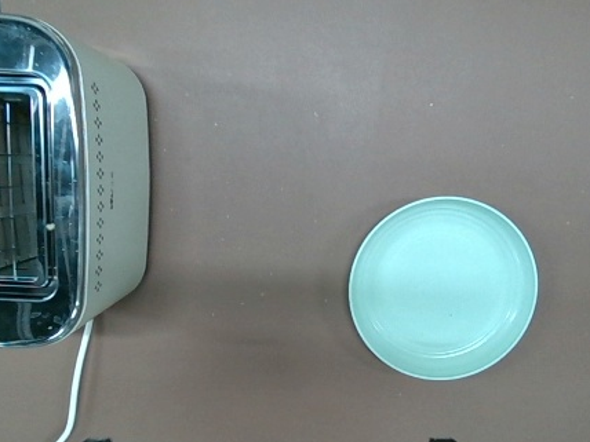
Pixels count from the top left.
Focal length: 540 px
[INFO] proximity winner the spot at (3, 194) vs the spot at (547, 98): The spot at (3, 194)
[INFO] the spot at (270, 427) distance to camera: 600mm
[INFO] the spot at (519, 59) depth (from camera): 553mm
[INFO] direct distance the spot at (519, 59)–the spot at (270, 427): 482mm
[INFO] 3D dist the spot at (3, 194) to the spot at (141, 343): 246mm
